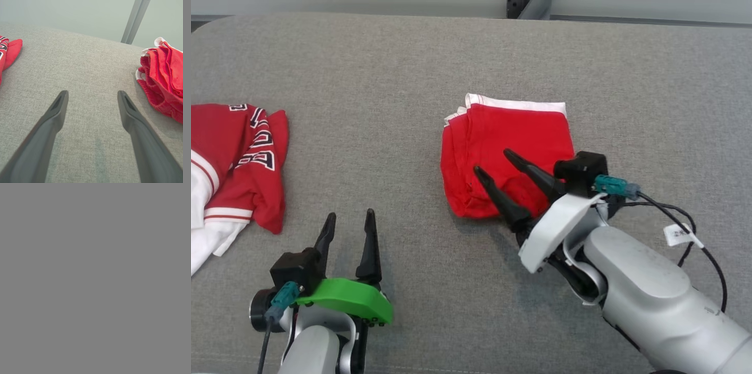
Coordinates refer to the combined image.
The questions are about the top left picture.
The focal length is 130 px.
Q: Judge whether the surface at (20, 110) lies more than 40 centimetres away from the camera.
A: no
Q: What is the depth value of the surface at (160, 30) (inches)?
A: 25.7 inches
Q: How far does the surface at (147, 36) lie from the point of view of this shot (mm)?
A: 682 millimetres
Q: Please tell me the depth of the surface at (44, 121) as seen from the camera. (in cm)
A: 7.5 centimetres
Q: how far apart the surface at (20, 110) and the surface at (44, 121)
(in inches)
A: 4.0 inches
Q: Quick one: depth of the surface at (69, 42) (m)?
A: 0.307 metres
